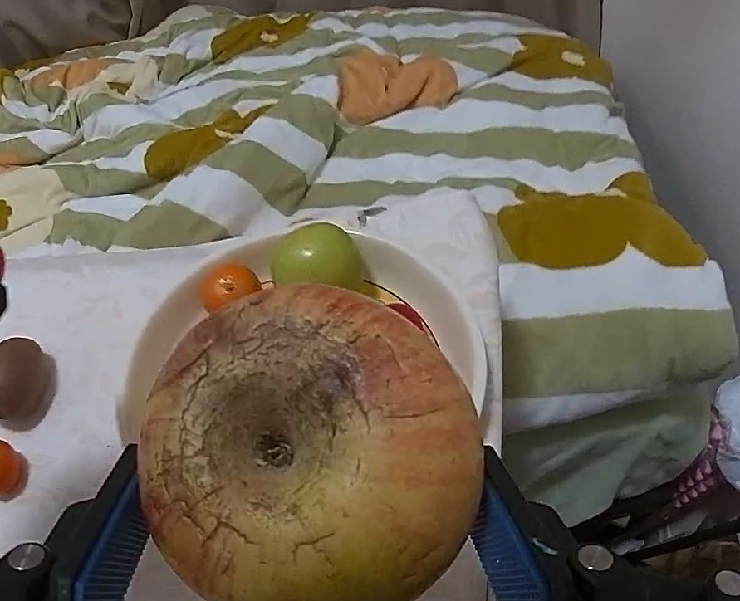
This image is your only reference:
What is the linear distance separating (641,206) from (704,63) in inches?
17.24

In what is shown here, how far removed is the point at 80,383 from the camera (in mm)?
303

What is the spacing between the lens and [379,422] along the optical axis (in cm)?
8.4

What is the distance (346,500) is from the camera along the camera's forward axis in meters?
0.079

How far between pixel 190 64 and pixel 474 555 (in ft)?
3.582

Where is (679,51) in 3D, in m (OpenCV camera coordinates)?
(0.578, -0.452, 0.725)

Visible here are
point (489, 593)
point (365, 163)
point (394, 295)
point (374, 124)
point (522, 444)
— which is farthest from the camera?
point (374, 124)

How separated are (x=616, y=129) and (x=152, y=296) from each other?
0.723 metres

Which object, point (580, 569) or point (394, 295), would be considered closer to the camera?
point (580, 569)

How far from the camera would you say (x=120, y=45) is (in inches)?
43.07

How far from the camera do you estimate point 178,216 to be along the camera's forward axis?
0.583 meters

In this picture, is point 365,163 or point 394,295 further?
point 365,163

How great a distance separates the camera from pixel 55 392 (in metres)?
0.299

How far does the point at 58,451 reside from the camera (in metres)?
0.271

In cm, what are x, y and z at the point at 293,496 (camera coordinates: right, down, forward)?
(-1.2, 3.3, 8.0)

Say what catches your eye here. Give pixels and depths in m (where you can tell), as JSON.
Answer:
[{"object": "plate", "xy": [173, 339]}, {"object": "big russet apple", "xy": [311, 463], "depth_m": 0.082}, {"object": "brown kiwi", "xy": [13, 382], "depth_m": 0.267}]

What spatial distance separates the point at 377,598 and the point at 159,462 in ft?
0.155

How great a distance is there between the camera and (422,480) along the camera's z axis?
0.082 metres
